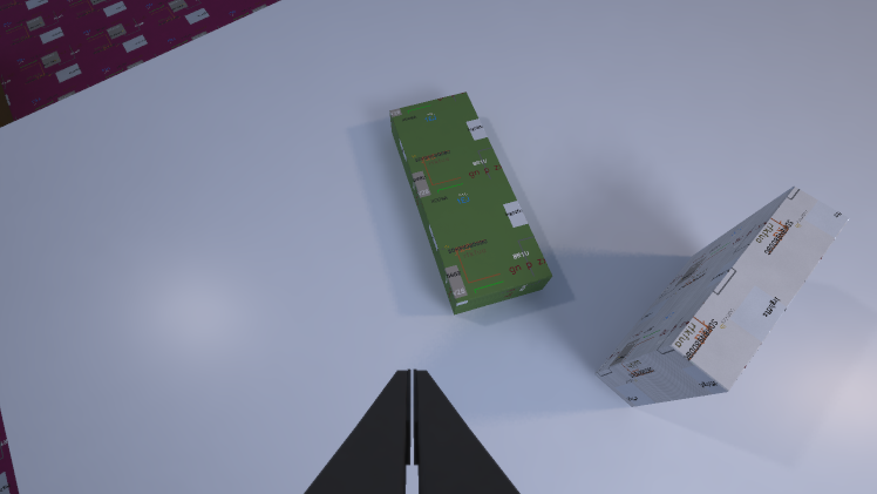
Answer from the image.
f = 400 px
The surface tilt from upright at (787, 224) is 90 deg.
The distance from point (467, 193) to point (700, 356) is 248 millimeters.
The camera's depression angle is 64 deg.
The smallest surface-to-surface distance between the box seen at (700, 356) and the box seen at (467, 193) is 88 millimeters.
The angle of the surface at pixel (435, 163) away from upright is 90 deg.
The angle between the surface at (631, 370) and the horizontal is 90 deg.
